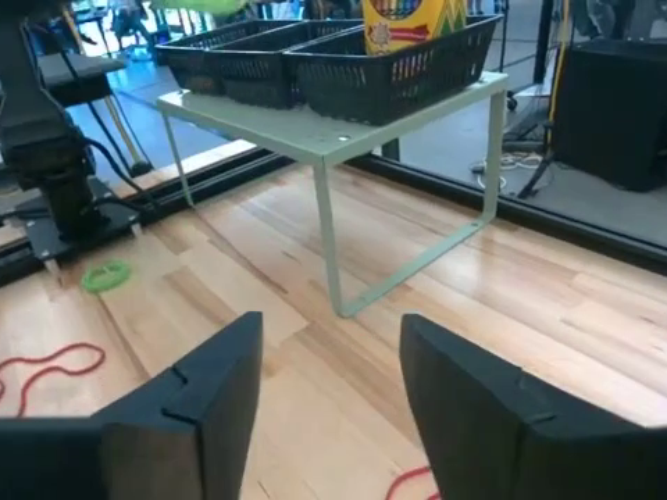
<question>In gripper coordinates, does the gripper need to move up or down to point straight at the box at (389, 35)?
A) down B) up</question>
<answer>B</answer>
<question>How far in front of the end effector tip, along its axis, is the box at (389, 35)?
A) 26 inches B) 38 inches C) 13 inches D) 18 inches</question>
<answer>C</answer>
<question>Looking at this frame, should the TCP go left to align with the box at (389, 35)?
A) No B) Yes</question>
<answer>A</answer>
